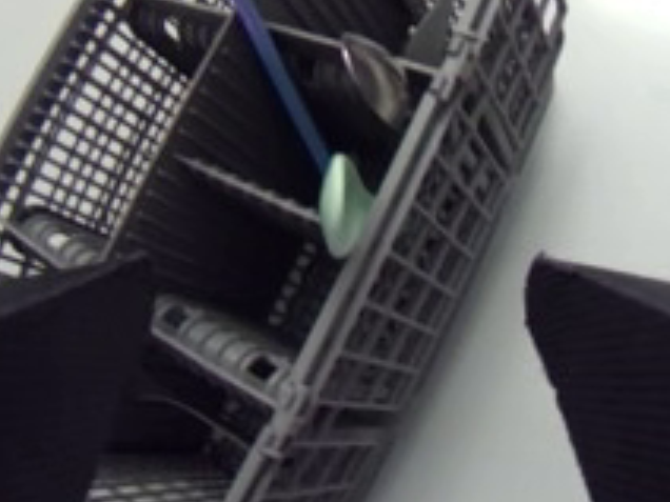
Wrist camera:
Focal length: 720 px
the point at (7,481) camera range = 2.8 inches
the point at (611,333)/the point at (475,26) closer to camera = The point at (611,333)
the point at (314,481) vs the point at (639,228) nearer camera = The point at (314,481)
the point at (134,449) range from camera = 10.0 inches
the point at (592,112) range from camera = 11.0 inches
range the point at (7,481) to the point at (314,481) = 5.7 inches
